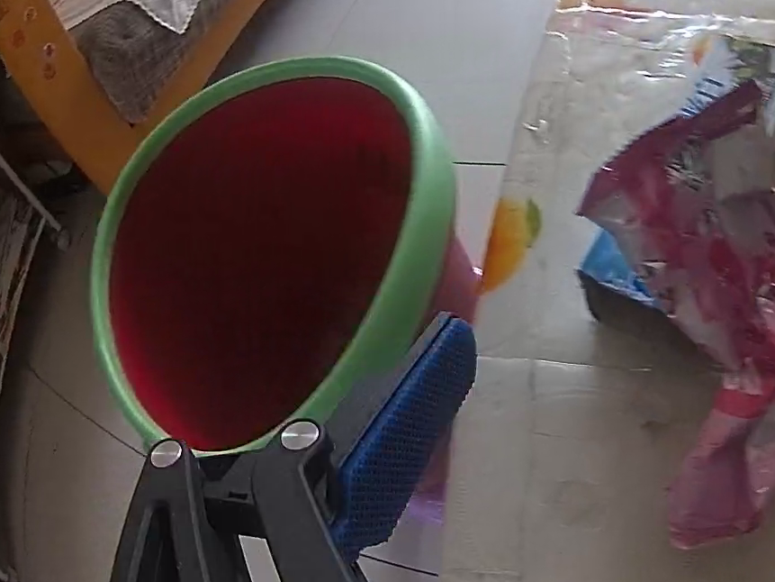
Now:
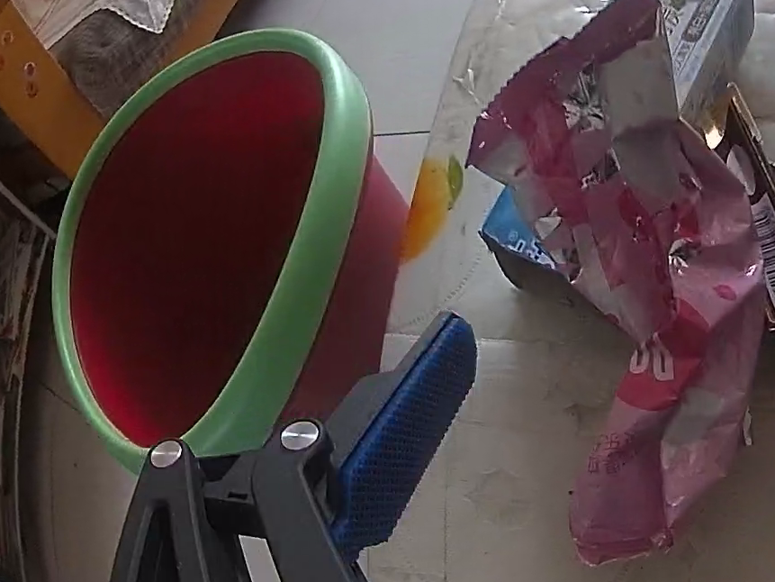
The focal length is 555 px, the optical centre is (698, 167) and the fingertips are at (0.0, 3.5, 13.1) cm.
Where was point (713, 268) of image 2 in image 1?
out of view
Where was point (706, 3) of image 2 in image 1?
[767, 83]
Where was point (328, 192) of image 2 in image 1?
[422, 224]
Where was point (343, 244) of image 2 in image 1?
[436, 273]
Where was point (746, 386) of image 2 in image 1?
out of view
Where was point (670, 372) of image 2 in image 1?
[759, 388]
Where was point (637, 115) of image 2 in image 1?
[740, 185]
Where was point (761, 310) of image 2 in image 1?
out of view
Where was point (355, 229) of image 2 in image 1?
[445, 260]
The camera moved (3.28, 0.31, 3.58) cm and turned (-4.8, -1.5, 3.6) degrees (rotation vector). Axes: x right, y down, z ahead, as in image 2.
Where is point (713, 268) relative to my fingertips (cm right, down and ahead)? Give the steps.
Match in image 1: out of view, so can't triangulate
Depth by eye: about 13.9 cm
Right of the camera = (x - centre x) * depth / focal length = (713 - 698) * 13.9 / 555 = 0.4 cm
Down from the camera = (y - centre y) * depth / focal length = (268 - 167) * 13.9 / 555 = 2.5 cm
Offset = (right, down, depth) - fingertips = (0.4, 2.5, 13.9) - (0.0, 3.5, 13.1) = (0.4, -1.0, 0.8) cm
Would closing now pinch that exact spot? maybe
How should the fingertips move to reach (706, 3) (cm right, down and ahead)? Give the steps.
Match in image 1: (767, 83)
Lens distortion: small
Without the rotation = (767, 83) rotated by (4.8, 1.5, -3.6) degrees = (776, 30)
Shift in x = 776 - 706 = 70 px
Pixels from centre = 776 - 698 = 78 px
Depth = (focal length * move right - pixels from centre * move ahead) / shift = (555 * 3.28 - 78 * 3.58) / 70 = (1820.4 - 279.24) / 70 = 1541.16 / 70 = 22.0 cm
Right of the camera: about 0.3 cm
Down from the camera: about -6.7 cm
Offset = (right, down, depth) - fingertips = (0.3, -6.7, 22.0) - (0.0, 3.5, 13.1) = (0.3, -10.2, 8.9) cm
Would closing now pinch that exact spot? no
